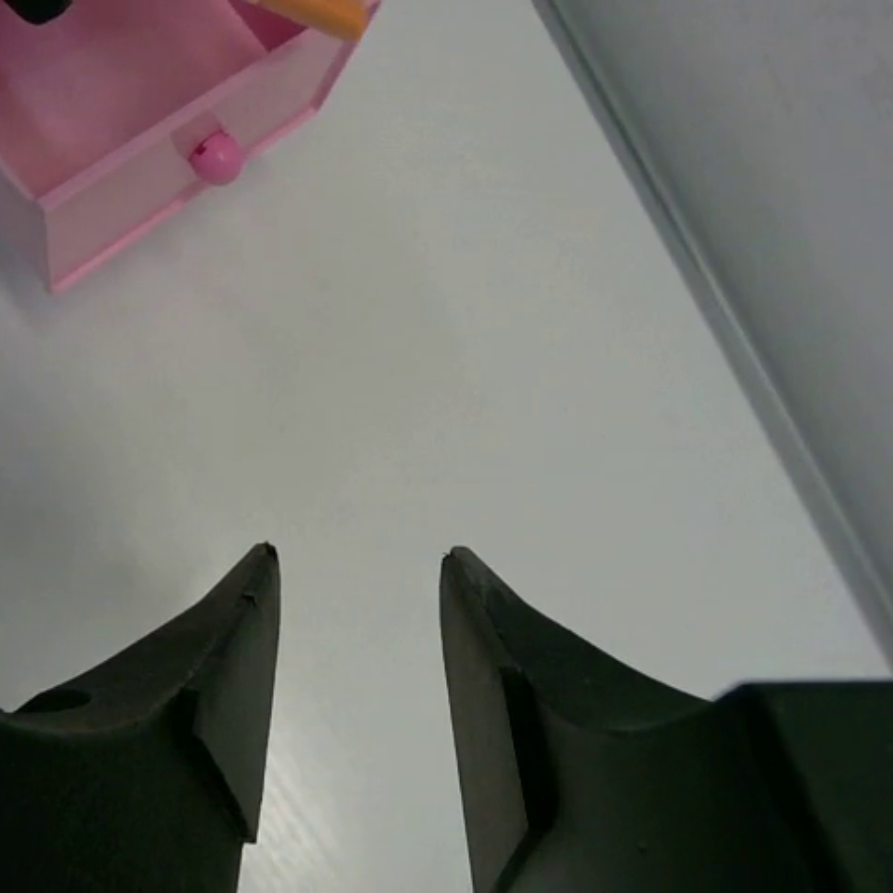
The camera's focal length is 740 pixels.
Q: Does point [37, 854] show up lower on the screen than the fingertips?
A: yes
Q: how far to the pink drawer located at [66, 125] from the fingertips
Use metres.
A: 0.230 m
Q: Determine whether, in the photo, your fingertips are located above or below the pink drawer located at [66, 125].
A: below
